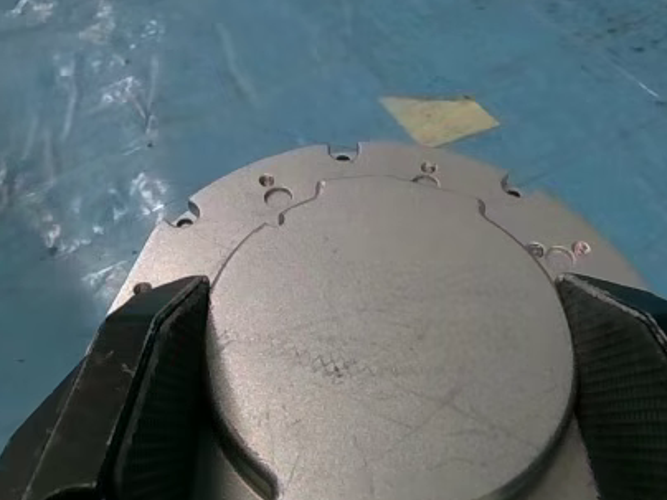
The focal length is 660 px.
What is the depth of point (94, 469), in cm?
6.1
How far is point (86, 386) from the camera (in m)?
0.070
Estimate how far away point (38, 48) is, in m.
0.247
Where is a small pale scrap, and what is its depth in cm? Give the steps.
Pixel: (436, 122)
Opposite edges: (398, 121), (496, 121)
Apparent size = 496 - 398 = 98 px
Physical size: about 2.9 cm
Depth = focal length * physical size / apparent size = 660 * 2.9 / 98 = 19.5 cm
